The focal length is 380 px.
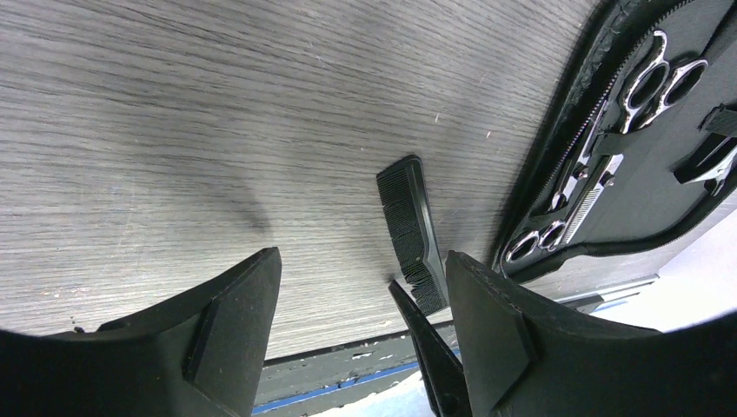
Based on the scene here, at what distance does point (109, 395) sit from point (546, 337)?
0.072m

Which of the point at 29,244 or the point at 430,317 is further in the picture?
the point at 430,317

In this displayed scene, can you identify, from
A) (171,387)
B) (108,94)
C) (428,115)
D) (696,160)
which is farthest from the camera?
(696,160)

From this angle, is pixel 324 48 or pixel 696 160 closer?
pixel 324 48

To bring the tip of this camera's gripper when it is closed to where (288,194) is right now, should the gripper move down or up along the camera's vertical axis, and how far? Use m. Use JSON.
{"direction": "up", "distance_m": 0.024}

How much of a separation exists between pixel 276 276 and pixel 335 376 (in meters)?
0.188

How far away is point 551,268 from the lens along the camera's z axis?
0.972 ft

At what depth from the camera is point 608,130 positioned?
7.98 inches

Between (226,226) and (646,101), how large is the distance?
8.26 inches

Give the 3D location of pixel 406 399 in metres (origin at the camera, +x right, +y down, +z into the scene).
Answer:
(0.043, 0.219, 0.431)

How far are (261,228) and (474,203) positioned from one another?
0.117m

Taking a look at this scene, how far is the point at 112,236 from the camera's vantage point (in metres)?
0.123

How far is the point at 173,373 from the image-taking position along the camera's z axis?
0.223 feet

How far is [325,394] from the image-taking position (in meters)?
0.308

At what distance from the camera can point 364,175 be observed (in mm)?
154

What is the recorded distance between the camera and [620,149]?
21.2cm

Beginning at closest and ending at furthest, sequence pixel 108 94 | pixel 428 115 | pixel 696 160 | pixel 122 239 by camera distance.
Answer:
pixel 108 94, pixel 122 239, pixel 428 115, pixel 696 160

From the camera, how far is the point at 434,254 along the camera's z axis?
22.2cm

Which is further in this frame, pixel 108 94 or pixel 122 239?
pixel 122 239

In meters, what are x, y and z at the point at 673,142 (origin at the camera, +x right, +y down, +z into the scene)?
(0.196, -0.043, 0.239)

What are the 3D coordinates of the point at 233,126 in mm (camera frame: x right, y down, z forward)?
(-41, -25, 114)

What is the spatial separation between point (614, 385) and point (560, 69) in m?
0.146

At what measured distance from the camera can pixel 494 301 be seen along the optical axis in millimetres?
92

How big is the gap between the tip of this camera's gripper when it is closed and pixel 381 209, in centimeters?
3.3

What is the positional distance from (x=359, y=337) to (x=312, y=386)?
2.48 inches

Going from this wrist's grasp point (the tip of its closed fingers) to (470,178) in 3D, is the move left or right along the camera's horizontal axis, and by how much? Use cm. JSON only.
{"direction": "right", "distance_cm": 5.4}

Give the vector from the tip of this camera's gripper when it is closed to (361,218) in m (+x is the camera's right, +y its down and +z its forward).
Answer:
(0.000, -0.014, 0.024)
